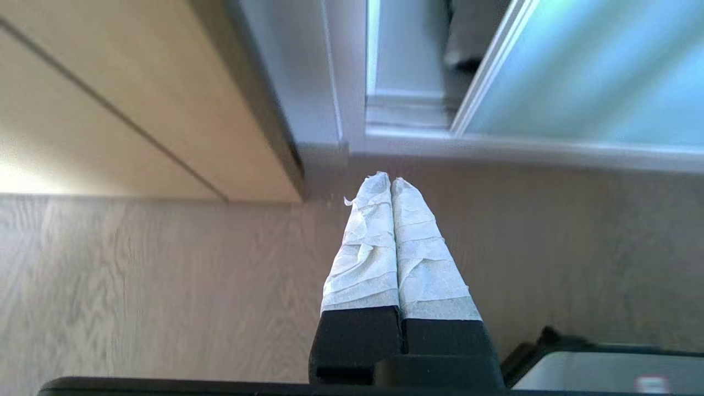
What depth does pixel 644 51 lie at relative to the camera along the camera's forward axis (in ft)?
1.535

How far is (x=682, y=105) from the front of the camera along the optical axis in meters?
0.574

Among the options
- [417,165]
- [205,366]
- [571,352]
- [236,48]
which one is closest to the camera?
[236,48]

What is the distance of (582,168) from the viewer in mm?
795

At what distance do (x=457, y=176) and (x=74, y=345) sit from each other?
853mm

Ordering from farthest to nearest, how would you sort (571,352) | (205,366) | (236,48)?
(205,366) > (571,352) > (236,48)

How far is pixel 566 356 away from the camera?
0.447 meters

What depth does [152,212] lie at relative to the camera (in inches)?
30.14

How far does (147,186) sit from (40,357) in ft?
1.316

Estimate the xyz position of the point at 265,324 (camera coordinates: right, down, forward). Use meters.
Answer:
(-0.172, 0.239, 0.703)

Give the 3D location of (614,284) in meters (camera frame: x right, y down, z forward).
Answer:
(0.530, 0.167, 0.726)

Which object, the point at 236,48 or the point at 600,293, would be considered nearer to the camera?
the point at 236,48

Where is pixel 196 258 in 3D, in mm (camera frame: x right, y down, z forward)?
(-325, 116, 739)

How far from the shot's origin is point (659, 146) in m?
0.711

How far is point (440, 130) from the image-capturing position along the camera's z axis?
74.8 cm

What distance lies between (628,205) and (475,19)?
1.692ft

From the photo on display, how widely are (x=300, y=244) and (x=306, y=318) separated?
5.82 inches

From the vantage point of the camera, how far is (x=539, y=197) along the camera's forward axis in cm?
77.9

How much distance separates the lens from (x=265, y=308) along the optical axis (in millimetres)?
711

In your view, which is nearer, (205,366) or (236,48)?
(236,48)

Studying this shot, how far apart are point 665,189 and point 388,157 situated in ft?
1.989

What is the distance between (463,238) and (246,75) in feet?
1.829
